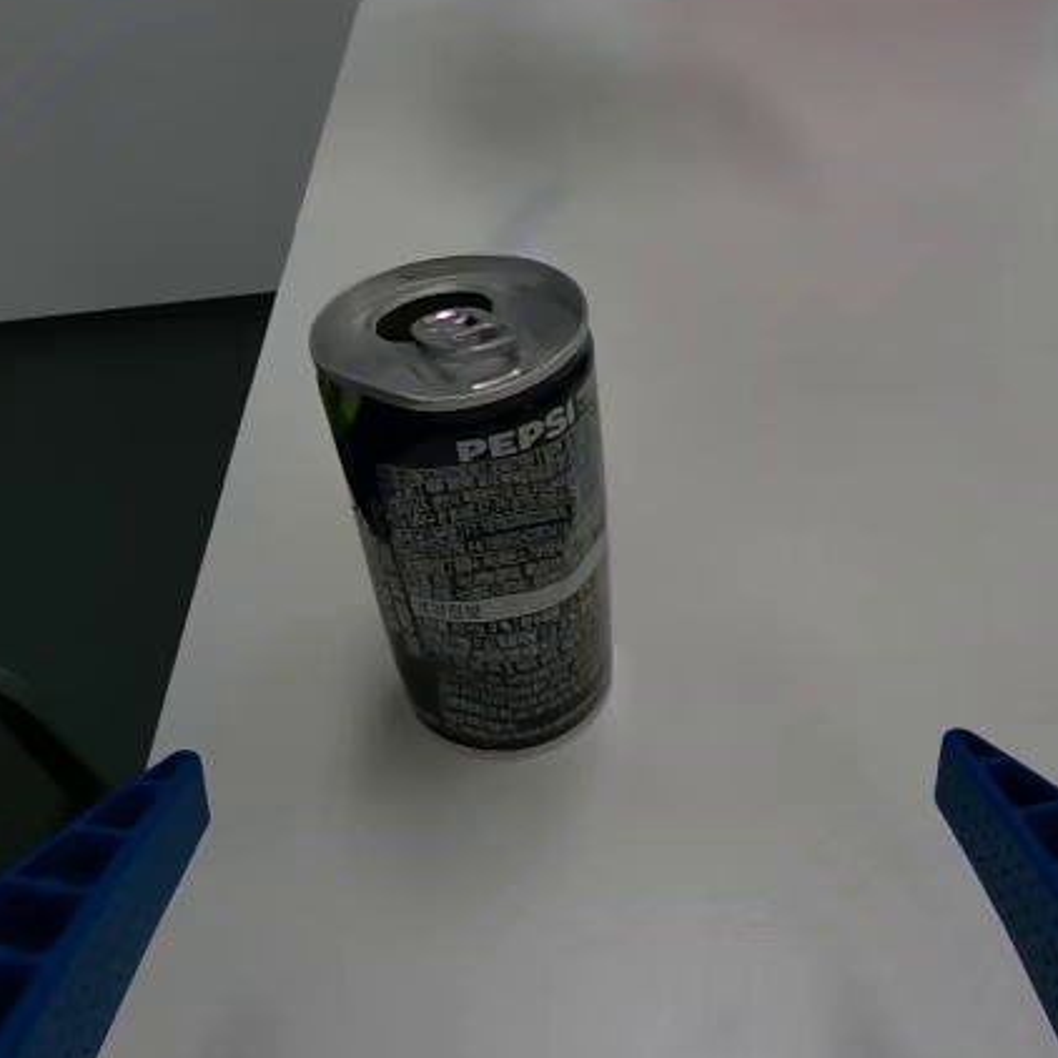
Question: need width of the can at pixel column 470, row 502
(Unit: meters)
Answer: ~0.049 m.

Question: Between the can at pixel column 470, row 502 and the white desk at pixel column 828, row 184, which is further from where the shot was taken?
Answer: The white desk.

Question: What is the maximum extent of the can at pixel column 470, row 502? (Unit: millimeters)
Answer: ~109 mm.

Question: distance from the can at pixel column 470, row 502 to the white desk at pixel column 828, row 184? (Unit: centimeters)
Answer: ~33.8 cm.

